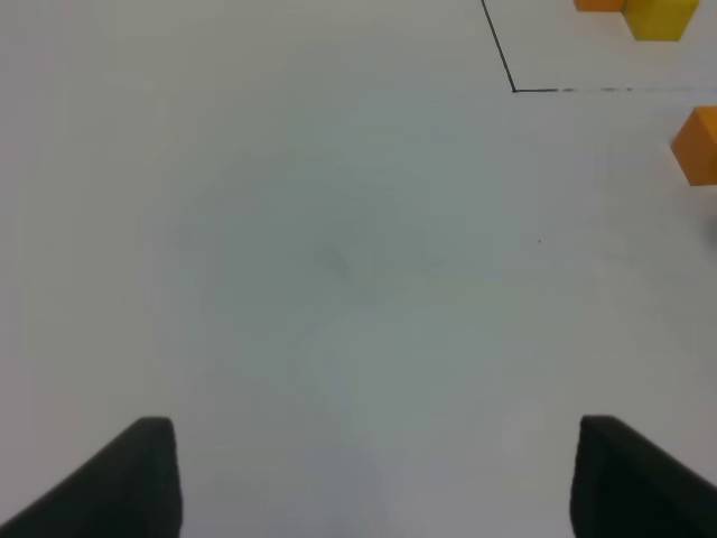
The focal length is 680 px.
How far away from the viewer does the surface at (412, 429) sit, in m? About 0.353 m.
what's the real distance the orange cube at pixel (697, 145) to the surface at (412, 429)
(Unit: m) Roughly 0.286 m.
Who is nearer to the camera, the surface at (156, 230) or the surface at (456, 47)? I'd say the surface at (156, 230).
How far do you reckon the surface at (348, 126) is from the surface at (532, 509), in m? Around 0.400 m.
whats closer to the camera the surface at (532, 509) or the surface at (348, 126) The surface at (532, 509), by the look of it.
How far from the camera would you say the surface at (189, 436) is, in m? It's roughly 0.340 m from the lens.
